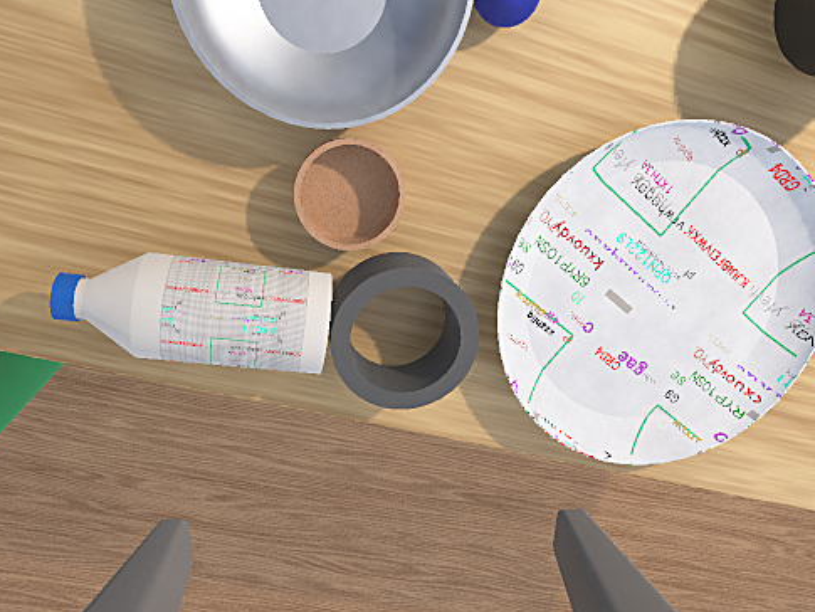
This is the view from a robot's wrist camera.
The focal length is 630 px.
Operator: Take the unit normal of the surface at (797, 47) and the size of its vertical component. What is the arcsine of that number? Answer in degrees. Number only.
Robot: 8
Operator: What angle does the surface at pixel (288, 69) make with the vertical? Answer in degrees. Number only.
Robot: 65
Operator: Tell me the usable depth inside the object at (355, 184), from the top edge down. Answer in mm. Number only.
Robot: 23
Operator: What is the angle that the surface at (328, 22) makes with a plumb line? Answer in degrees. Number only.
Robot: 90
